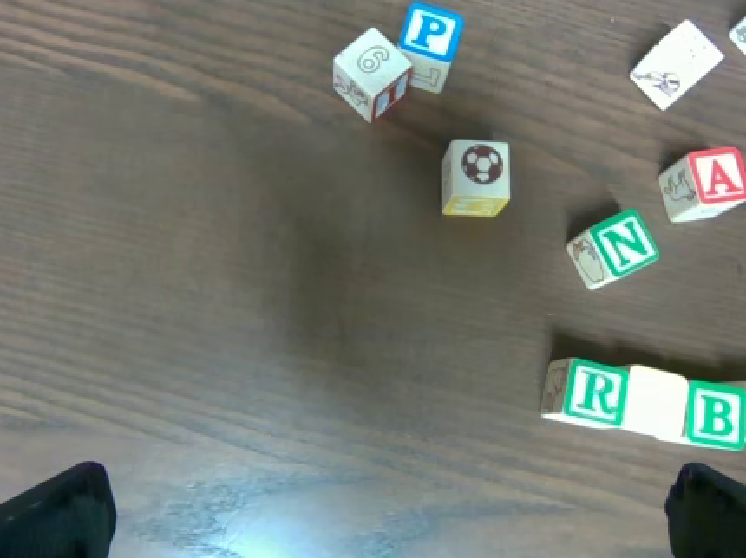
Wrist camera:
Follow the gripper's pointing line: does it get within 0.02 m of the block located at (x=372, y=73)? Reply YES or NO. NO
Moving forward 0.47 m along where it's aimed, does the hand stay short of the block located at (x=372, y=73)? Reply YES or NO. NO
Is the gripper going to be short of the blue-lettered cube located at (x=434, y=23) even after moving 0.2 m in the direction it points? Reply YES or NO. YES
Determine if the blue-lettered cube located at (x=434, y=23) is positioned left of the end effector. Reply YES or NO. NO
